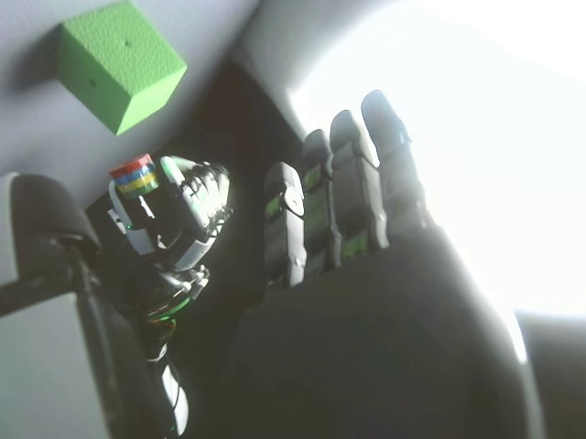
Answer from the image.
Prompt: Give me the range from the camera to the point at (x=81, y=16). [millimetres] Roughly is fine.
Response: 200mm.

Prompt: does the point at (x=79, y=45) sit further than 300mm away from the lens
Reply YES or NO.
Response: NO.

Prompt: need distance the point at (x=81, y=52) to the point at (x=154, y=78)
[millimetres] Roughly is fine.
Response: 46mm.

Prompt: Depth of the point at (x=81, y=52) from the viewer? [millimetres] Roughly is fine.
Response: 200mm.

Prompt: What's the distance from my viewpoint to the point at (x=154, y=78)? [millimetres] Roughly is fine.
Response: 226mm.

